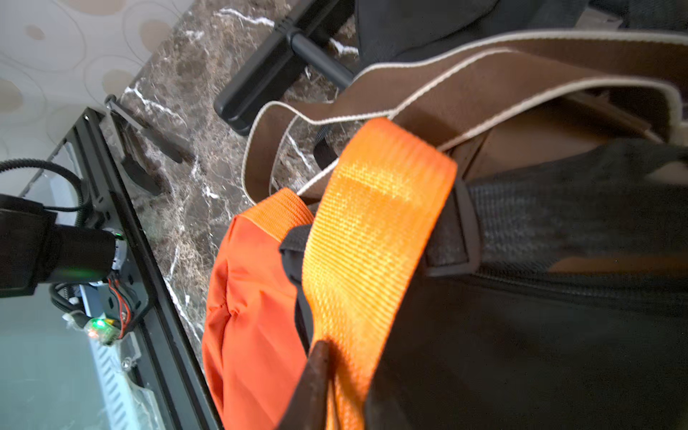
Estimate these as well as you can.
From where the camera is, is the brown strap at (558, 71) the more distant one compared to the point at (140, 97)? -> no
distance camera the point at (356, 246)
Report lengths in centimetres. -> Looks like 7.8 centimetres.
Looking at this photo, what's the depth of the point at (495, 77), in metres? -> Close to 0.125 metres.
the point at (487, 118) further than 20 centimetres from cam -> no
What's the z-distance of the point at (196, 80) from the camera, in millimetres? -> About 357 millimetres.
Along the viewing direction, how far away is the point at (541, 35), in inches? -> Around 5.7 inches.
